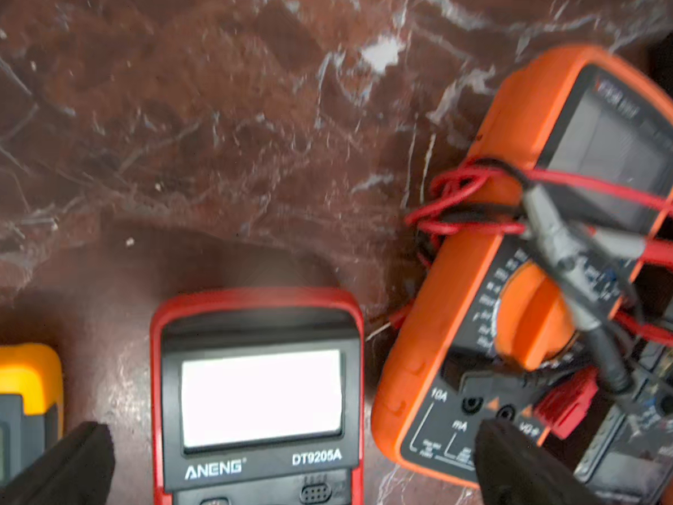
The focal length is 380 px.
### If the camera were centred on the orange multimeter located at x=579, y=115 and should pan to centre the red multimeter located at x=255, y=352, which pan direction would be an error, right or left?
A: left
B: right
B

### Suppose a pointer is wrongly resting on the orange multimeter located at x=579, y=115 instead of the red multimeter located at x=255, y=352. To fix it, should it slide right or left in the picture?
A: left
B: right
A

